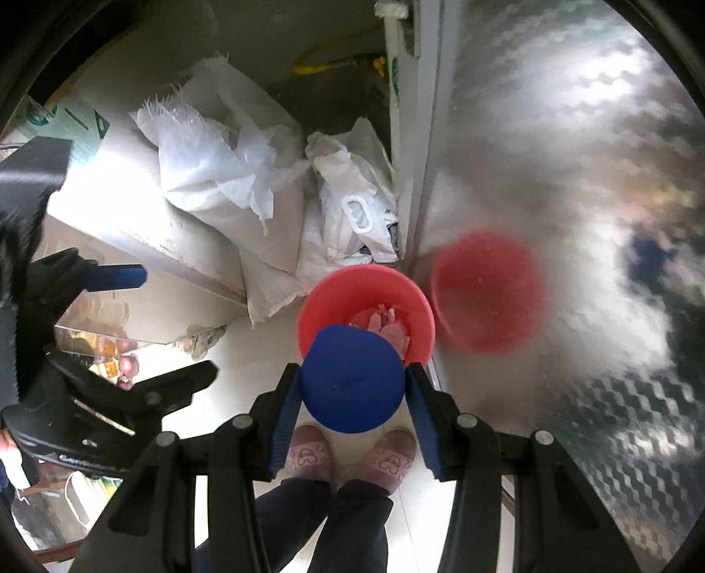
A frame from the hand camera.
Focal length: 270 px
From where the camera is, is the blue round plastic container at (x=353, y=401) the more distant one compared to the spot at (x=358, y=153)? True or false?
false
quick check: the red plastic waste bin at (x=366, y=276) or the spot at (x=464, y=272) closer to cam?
the spot at (x=464, y=272)
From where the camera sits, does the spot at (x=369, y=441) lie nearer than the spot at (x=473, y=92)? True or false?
false
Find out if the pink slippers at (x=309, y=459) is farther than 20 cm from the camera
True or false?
true
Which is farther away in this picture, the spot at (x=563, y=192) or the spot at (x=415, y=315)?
the spot at (x=415, y=315)
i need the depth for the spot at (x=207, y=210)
roughly 31.0 cm
